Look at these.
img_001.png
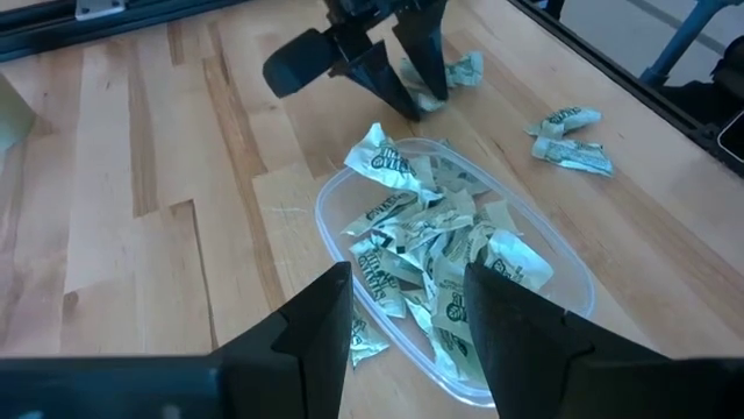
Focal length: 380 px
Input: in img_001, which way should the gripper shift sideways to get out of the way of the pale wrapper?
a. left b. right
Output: a. left
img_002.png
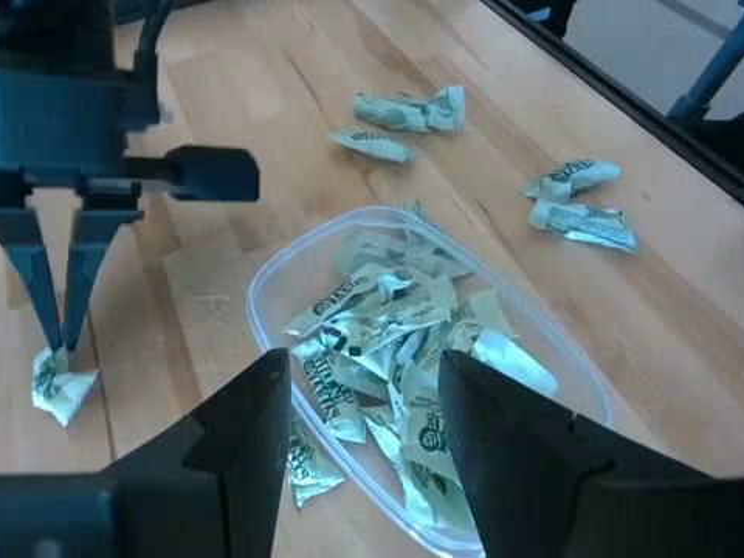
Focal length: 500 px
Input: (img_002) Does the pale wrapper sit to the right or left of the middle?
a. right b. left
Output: b. left
